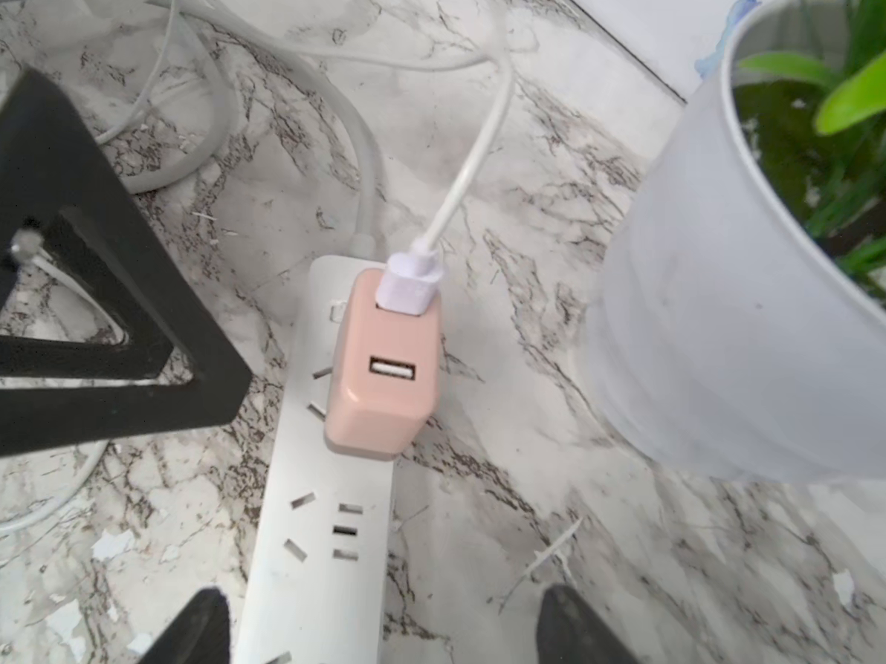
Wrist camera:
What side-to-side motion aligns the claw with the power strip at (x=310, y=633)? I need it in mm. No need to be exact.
left by 18

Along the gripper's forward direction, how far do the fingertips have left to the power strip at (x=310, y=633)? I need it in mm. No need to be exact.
30

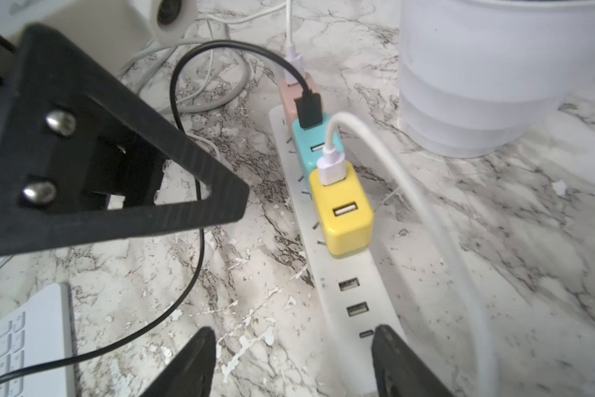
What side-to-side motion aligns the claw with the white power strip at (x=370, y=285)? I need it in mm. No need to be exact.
right by 50

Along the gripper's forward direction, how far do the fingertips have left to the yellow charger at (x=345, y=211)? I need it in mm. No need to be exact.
48

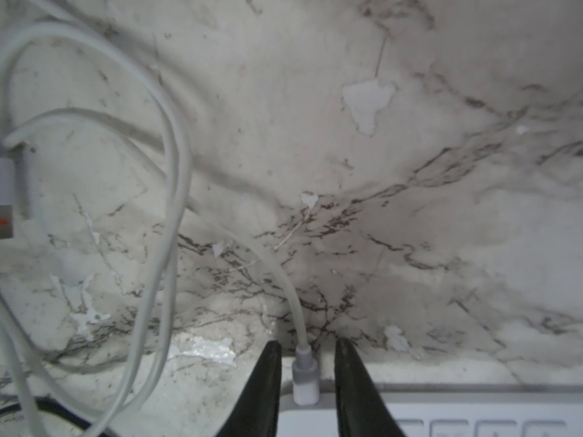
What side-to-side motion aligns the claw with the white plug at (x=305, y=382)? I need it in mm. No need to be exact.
right by 1

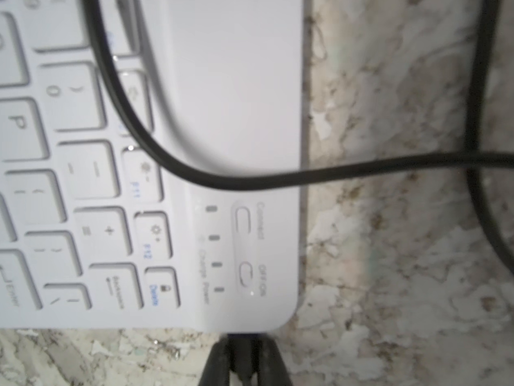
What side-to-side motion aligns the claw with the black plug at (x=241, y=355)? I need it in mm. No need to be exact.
right by 1

